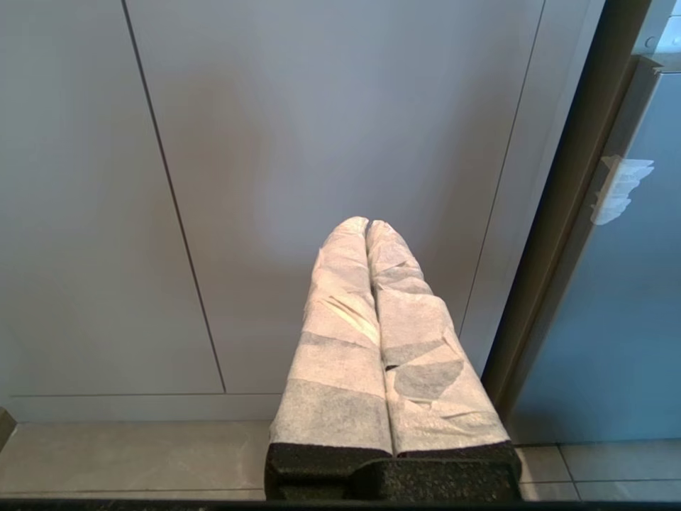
Prompt: What's the 3D distance pixel [437, 160] to pixel [306, 45]?
Response: Approx. 0.223 m.

Prompt: How far is pixel [576, 300] from me, looking through this camera?
Response: Approx. 0.675 m.

Prompt: At what distance from the camera does pixel [437, 160] appear?
Response: Approx. 0.618 m.

